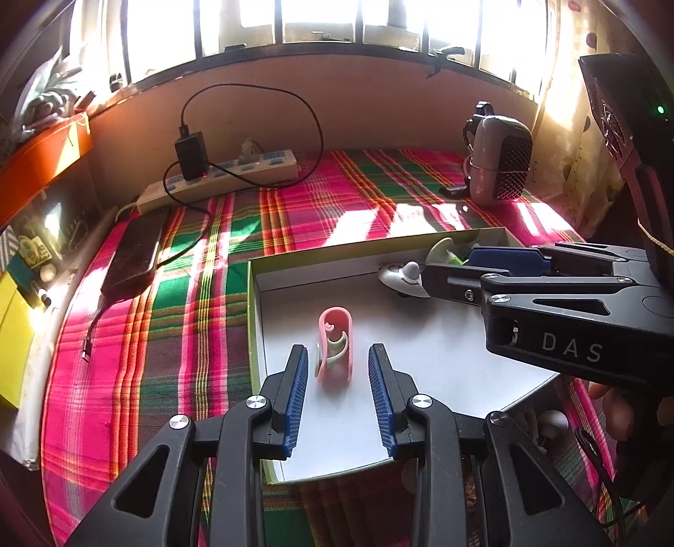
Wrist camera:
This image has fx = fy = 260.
distance from camera to point [480, 170]? (Unit: mm) -> 276 mm.
For this image, determine the depth of point [327, 129]. (Unit: mm) -> 417 mm.
which one is more distant point [299, 210] or point [369, 299] -> Point [299, 210].
Less than 300 mm from the camera: is that where point [219, 283] is? -> Yes.
How far would I have to move to get from point [480, 170] to point [327, 129] in a straight line? (Unit: mm) -> 283 mm.
Say how far point [299, 210] is from point [369, 299]. (Unit: mm) -> 151 mm.
What is the depth value of point [502, 146]? (Unit: mm) -> 238 mm.
